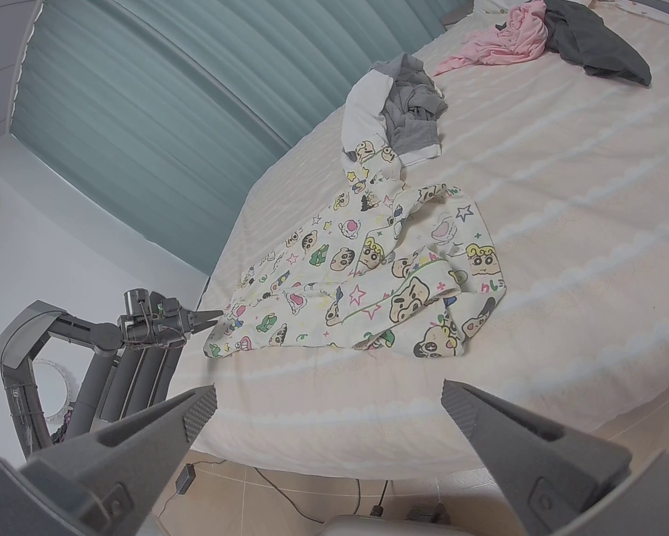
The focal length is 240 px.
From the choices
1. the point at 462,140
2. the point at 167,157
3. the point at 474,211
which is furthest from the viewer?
the point at 167,157

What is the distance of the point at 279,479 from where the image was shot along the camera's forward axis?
684 millimetres

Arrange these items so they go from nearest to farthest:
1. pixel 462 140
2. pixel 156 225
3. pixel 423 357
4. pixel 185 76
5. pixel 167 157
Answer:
1. pixel 423 357
2. pixel 462 140
3. pixel 185 76
4. pixel 167 157
5. pixel 156 225

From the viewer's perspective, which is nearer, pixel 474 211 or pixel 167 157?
pixel 474 211

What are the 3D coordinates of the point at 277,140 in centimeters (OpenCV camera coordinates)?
(-38.4, -87.6, 150.7)

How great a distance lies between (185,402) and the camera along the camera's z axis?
0.221 feet

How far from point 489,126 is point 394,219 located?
246mm

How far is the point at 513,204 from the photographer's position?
0.243 m

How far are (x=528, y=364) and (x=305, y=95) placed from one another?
1.666m

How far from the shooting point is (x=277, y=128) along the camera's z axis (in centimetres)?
145.0

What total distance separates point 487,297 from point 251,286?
514 mm

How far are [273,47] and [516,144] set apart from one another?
1505 millimetres

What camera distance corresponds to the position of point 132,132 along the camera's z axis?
4.187 ft

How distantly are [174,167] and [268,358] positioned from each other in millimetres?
1862

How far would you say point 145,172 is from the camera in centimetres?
153.0

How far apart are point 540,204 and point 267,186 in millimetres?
1185

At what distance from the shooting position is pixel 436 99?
1.406ft

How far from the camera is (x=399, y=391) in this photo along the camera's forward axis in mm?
226

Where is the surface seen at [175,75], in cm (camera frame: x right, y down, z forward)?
(-99.7, -123.3, 108.6)

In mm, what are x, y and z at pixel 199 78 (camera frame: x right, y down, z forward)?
(-842, -1199, 1138)

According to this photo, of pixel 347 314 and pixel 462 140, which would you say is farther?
pixel 462 140

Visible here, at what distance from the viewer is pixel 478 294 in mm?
202

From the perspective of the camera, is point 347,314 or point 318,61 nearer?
point 347,314
